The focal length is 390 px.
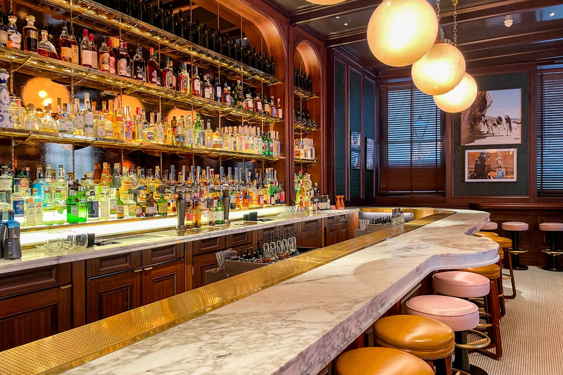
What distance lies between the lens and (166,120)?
391 centimetres

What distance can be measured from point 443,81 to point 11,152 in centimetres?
303

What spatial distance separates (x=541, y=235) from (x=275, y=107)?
4893mm

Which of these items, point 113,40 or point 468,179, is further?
point 468,179

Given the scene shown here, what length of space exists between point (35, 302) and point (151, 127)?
186cm

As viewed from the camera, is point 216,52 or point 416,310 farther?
point 216,52

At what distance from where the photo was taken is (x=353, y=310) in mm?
1106

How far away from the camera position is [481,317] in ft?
11.8

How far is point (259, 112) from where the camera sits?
4.75 m

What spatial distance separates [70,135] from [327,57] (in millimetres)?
4266

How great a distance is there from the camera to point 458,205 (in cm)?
711

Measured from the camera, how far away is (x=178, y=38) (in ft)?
11.7

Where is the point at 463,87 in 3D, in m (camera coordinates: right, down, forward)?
(1.56, -0.86, 3.34)

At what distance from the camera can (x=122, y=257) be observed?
2547 mm

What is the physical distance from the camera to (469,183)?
7.07m

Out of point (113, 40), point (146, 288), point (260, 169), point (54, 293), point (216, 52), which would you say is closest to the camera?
point (54, 293)

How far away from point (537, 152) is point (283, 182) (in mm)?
4600

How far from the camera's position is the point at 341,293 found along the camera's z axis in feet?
4.18

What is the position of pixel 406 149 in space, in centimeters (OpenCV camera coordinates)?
(244, -74, 755)

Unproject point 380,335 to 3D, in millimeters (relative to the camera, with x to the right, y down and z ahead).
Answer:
(363, 544, 1430)

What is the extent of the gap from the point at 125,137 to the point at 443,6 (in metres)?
4.22

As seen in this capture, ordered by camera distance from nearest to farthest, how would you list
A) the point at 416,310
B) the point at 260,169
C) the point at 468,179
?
the point at 416,310
the point at 260,169
the point at 468,179

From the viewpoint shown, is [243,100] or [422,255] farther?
[243,100]
